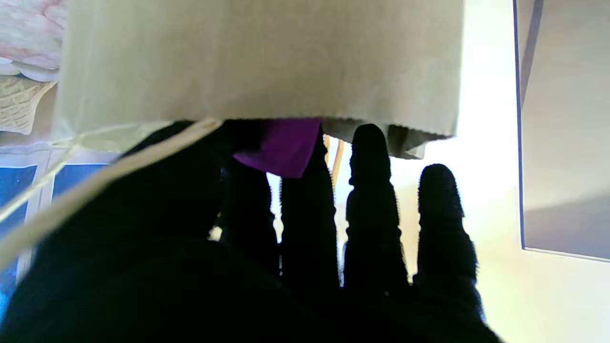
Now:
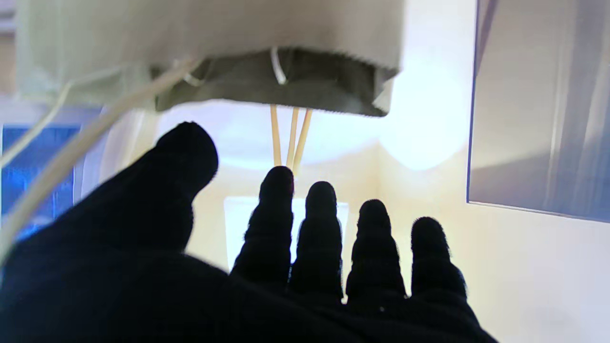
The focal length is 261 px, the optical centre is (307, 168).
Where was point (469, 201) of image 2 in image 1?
[524, 247]
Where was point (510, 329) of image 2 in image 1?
out of view
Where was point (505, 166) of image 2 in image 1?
[565, 207]
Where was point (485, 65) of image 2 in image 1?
[530, 98]
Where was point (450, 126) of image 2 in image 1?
[495, 162]
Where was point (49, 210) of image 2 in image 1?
hidden
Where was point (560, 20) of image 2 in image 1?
out of view
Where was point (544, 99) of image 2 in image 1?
[603, 132]
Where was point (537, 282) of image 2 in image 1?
out of view
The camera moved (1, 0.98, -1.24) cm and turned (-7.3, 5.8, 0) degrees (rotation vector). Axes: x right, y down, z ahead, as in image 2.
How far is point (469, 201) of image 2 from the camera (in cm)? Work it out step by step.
Same point in image 1: (524, 247)
Lens distortion: small
Corrected for the turn = (524, 247) rotated by (7.3, -5.8, 0) degrees = (477, 208)
Shift in x = 477 - 469 = 8 px, too small to triangulate
Estimated depth ≈ 45.6 cm
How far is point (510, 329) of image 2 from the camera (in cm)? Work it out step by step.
Same point in image 1: out of view, so can't triangulate
Estimated depth ≈ 43.2 cm
